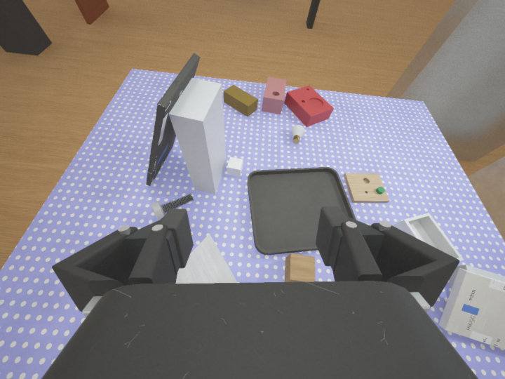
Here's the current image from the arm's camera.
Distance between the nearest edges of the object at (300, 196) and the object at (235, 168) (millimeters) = 16 millimeters
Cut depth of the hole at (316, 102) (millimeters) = 3 millimeters
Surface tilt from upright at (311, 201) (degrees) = 90°
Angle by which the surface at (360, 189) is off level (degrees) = 0°
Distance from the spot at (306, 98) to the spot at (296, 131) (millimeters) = 107 millimeters
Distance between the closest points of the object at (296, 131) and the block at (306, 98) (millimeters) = 28 millimeters
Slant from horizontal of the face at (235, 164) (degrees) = 1°
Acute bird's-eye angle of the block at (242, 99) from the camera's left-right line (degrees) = 39°
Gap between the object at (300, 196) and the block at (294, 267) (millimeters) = 7 millimeters
